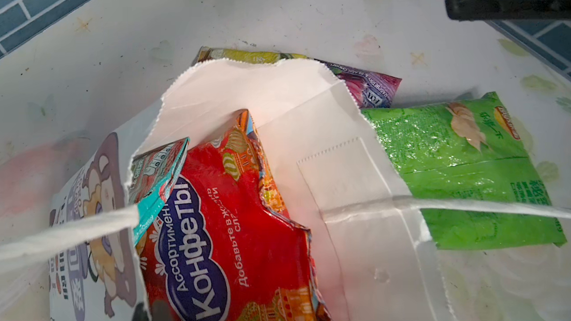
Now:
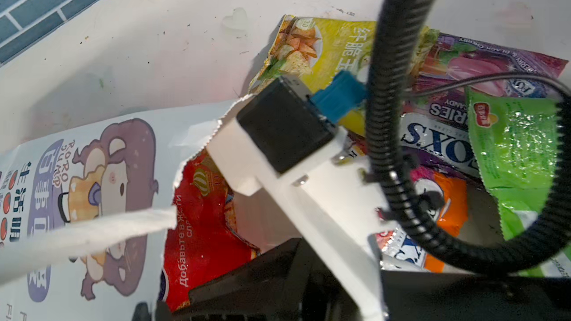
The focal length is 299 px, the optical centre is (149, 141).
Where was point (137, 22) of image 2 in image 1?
[74, 53]
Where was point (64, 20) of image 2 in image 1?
[4, 53]
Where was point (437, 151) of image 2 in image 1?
hidden
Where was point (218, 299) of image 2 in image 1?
moved
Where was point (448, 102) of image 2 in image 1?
hidden
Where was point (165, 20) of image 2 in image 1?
[101, 51]
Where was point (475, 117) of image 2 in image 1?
hidden
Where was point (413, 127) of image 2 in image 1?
hidden
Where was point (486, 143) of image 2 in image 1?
hidden
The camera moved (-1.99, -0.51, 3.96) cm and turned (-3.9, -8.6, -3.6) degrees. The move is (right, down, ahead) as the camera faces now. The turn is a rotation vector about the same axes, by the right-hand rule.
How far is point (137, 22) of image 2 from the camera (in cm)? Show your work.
Same point in image 1: (74, 53)
Lens distortion: small, but non-square pixels can throw off triangulation
Depth by eye ~ 42.8 cm
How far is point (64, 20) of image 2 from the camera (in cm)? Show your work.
Same point in image 1: (4, 53)
Lens distortion: small, but non-square pixels can throw off triangulation
Depth by eye ~ 48.2 cm
